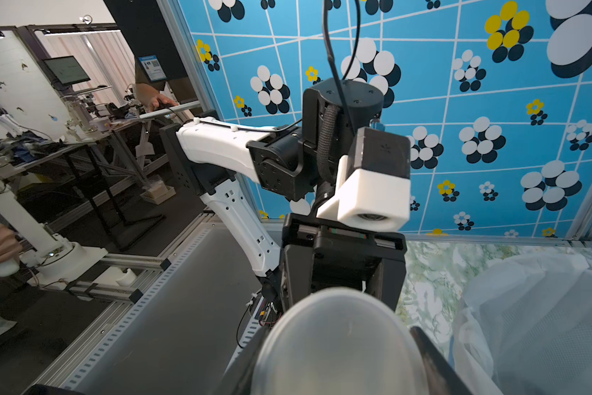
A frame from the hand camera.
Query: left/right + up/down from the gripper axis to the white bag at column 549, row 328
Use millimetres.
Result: Move the gripper 292 millimetres to the right and 196 millimetres down.
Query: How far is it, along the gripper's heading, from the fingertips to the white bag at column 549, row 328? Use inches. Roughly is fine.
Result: 6 inches in the pointing direction.
